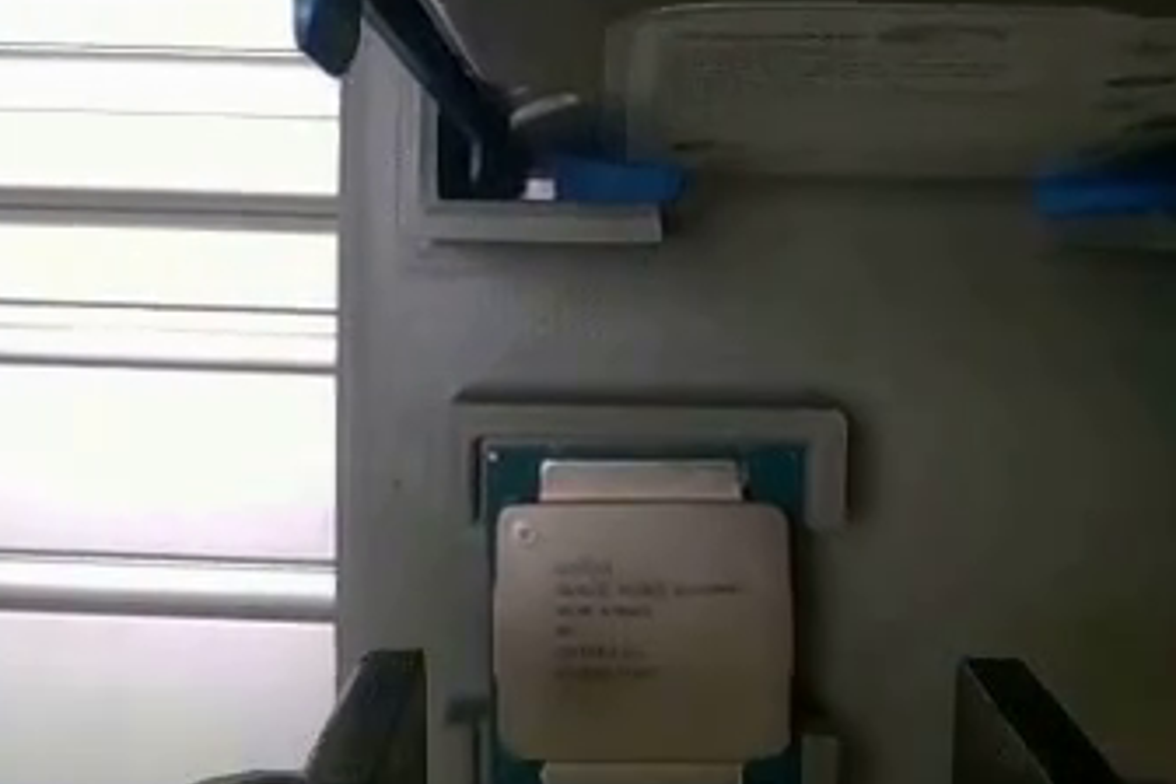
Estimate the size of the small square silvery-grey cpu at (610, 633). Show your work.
Actual size ≈ 4.2 cm
Edge pixels: (495, 633), (792, 633)
Apparent size = 792 − 495 = 297 px
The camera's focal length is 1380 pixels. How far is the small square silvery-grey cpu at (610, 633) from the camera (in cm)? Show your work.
Depth = focal length × actual size / apparent size = 1380 × 4.2 / 297 = 19.5 cm
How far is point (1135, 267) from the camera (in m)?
0.205
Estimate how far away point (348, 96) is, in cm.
20.9
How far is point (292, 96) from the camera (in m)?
0.214
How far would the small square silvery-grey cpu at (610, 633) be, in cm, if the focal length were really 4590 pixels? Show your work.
Depth = focal length × actual size / apparent size = 4590 × 4.2 / 297 = 64.9 cm
